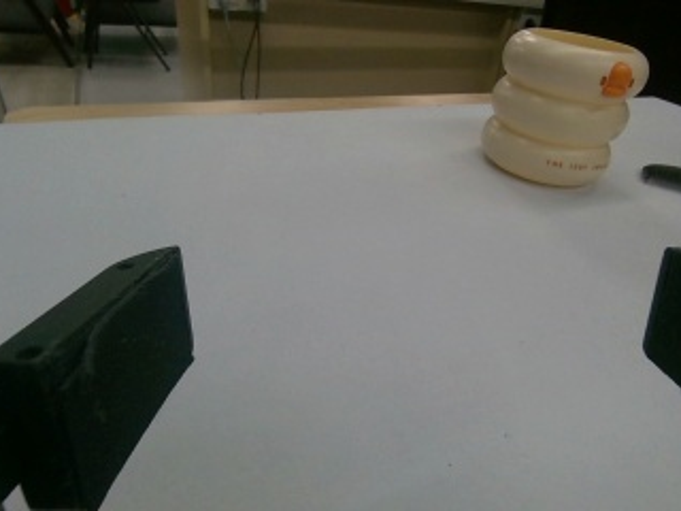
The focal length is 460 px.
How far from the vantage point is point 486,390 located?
0.609ft

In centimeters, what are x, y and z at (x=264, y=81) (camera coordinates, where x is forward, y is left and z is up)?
(158.8, 25.4, 59.1)

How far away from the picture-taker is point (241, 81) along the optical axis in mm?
1559

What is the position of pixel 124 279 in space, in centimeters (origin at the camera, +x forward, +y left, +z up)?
(7.7, 3.5, -0.4)

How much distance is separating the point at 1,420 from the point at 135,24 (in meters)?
3.584

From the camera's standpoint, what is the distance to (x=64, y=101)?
2.342m

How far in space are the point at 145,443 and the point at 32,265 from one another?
0.123m

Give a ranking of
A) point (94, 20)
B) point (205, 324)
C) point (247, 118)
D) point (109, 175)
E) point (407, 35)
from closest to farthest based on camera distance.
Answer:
point (205, 324) < point (109, 175) < point (247, 118) < point (407, 35) < point (94, 20)

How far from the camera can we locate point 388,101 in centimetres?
56.5

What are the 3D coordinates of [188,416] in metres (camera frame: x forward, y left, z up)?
(0.166, 0.053, -0.057)

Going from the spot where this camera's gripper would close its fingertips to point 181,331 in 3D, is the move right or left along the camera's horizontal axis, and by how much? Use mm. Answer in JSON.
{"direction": "left", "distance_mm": 46}

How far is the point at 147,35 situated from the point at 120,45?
12.85 inches

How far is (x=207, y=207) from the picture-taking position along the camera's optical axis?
28.4 centimetres

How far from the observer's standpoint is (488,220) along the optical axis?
0.303 meters

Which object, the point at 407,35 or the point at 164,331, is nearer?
the point at 164,331

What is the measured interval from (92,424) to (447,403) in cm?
14.2

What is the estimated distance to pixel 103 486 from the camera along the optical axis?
2.63 inches

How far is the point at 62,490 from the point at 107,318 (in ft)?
0.074

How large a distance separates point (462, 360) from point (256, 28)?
59.89 inches

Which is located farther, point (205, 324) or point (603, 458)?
point (205, 324)

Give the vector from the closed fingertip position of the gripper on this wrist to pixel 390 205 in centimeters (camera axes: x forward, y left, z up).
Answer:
(19.8, -1.7, 3.6)

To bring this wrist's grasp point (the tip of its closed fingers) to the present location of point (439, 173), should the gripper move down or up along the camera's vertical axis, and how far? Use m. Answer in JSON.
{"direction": "up", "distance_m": 0.066}

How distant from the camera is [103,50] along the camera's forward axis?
10.515ft

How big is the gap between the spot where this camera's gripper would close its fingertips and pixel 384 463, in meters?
0.083

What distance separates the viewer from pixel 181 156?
34.0cm

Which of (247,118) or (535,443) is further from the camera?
(247,118)

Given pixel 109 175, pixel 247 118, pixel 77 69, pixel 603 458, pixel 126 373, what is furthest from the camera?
pixel 77 69
